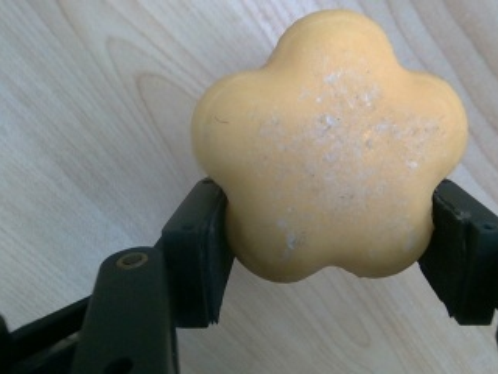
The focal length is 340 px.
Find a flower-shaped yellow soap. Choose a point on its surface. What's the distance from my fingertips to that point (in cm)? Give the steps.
Where the fingertips would meet: pixel (329, 212), depth ≈ 11.2 cm
Flower-shaped yellow soap: pixel (329, 130), depth ≈ 6.6 cm
Forward = object depth - fingertip depth = 6.6 - 11.2 = -4.6 cm
Right of the fingertips ≈ -0.4 cm
Down from the fingertips ≈ -1.9 cm
Straight-line distance = √(forward² + right² + down²) = √((-4.6)² + (-0.4)² + (-1.9)²) = 5.0 cm
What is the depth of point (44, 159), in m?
0.122
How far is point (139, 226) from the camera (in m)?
0.132
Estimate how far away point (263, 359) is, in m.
0.152
